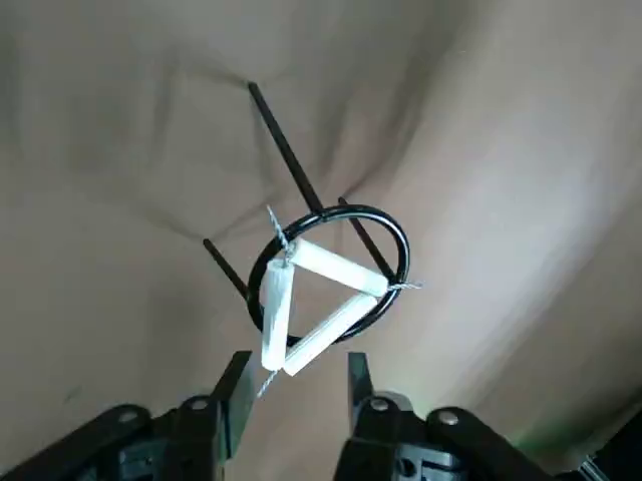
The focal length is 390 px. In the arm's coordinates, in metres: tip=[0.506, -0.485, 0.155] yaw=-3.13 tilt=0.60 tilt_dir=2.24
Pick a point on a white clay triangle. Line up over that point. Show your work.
White clay triangle: pixel (336, 335)
Spot straight below the gripper: (288, 340)
Error right in the picture: about 0.025 m
Error up in the picture: about -0.009 m
Picture right, in the arm's axes = (cos(yaw), sin(yaw)) = (cos(-3.13), sin(-3.13)) = (-1.000, -0.012)
Picture up, in the arm's axes = (-sin(yaw), cos(yaw)) = (0.012, -1.000)
Move = error right * picture right + error up * picture up = 0.025 * (-1.000, -0.012) + (-0.009) * (0.012, -1.000) = (-0.025, 0.009) m
Target = tip + move = (0.506, -0.485) + (-0.025, 0.009) = (0.481, -0.476) m
Length of the move = sqrt((-0.025)^2 + 0.009^2) = 0.027 m
Lined up before moving (within 0.02 m)? 0.027 >= 0.02, so no
